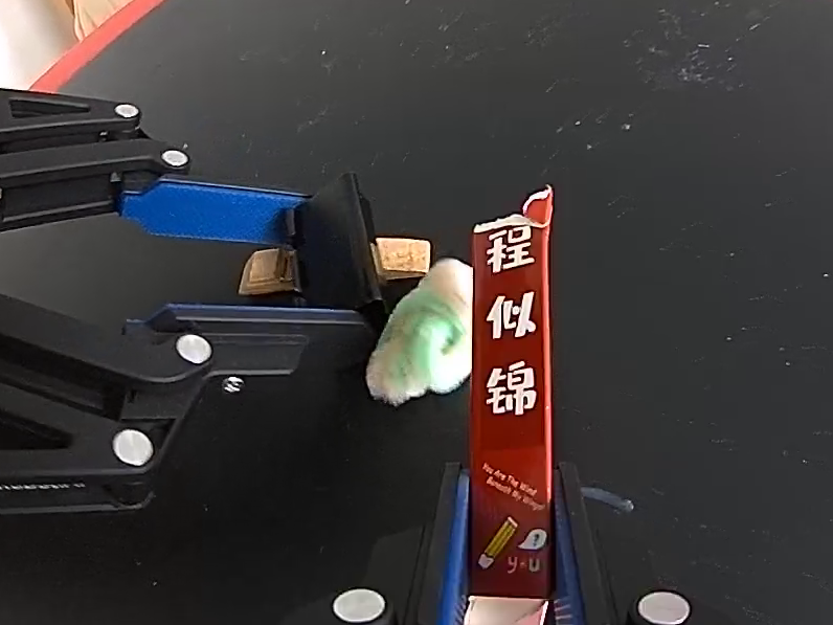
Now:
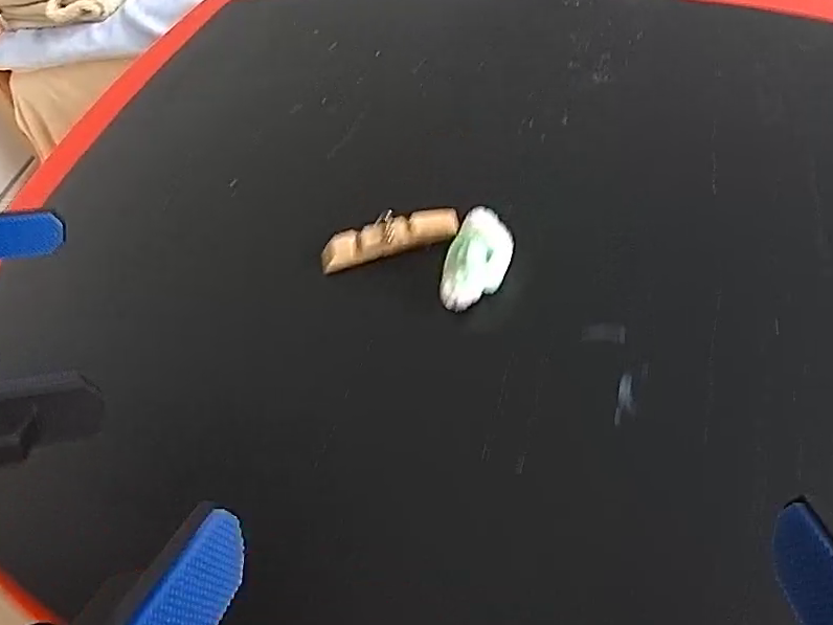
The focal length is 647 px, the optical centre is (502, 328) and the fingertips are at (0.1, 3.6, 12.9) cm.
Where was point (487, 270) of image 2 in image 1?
[442, 362]
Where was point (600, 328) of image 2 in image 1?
[600, 490]
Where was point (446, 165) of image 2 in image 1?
[443, 162]
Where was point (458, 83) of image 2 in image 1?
[497, 52]
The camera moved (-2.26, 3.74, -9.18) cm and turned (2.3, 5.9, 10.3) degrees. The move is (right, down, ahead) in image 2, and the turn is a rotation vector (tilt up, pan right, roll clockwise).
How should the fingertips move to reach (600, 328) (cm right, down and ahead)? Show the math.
Same point in image 1: (600, 490)
Lens distortion: small
With the camera's turn undone = (600, 490) rotated by (-2.3, -5.9, -10.3) degrees = (563, 501)
Disparity in y = 501 - 328 = 173 px
Pixels from centre = 501 - 328 = 173 px
Depth = (focal length * move down - pixels from centre * move ahead) / disparity = (647 * 3.74 - 173 * (-9.18)) / 173 = (2419.78 - (-1588.14)) / 173 = 4007.92 / 173 = 23.2 cm
Right of the camera = (x - centre x) * depth / focal length = (600 - 502) * 23.2 / 647 = 3.5 cm
Down from the camera = (y - centre y) * depth / focal length = (328 - 328) * 23.2 / 647 = 0.0 cm
Offset = (right, down, depth) - fingertips = (3.5, 0.0, 23.2) - (0.1, 3.6, 12.9) = (3.4, -3.6, 10.3) cm
Between the fingers? no
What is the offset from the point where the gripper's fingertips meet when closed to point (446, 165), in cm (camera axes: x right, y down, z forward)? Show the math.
Same point in image 1: (443, 162)
Lens distortion: small
With the camera's turn undone = (443, 162) rotated by (-2.3, -5.9, -10.3) degrees = (349, 206)
Disparity in x = 349 - 446 = -97 px
Pixels from centre = 349 - 502 = -153 px
Depth = (focal length * move right - pixels from centre * move ahead) / disparity = (647 * (-2.26) - (-153) * (-9.18)) / (-97) = (-1462.22 - 1404.54) / (-97) = -2866.76 / (-97) = 29.6 cm
Right of the camera: about -2.6 cm
Down from the camera: about -7.6 cm
Offset = (right, down, depth) - fingertips = (-2.6, -7.6, 29.6) - (0.1, 3.6, 12.9) = (-2.7, -11.2, 16.7) cm
Between the fingers? no
